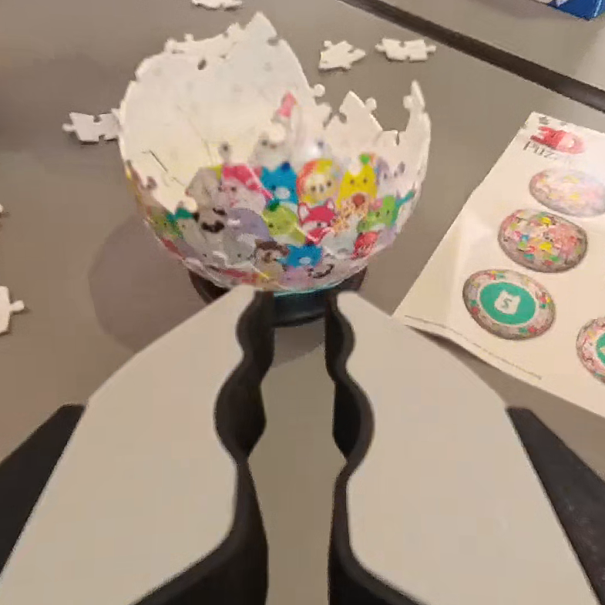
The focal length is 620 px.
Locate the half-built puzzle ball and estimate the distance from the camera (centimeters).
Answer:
(275,186), 21.7 centimeters

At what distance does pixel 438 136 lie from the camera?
40.1 cm

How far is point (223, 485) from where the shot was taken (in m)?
0.078

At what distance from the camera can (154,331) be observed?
0.293 m

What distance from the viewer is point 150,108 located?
10.78 inches
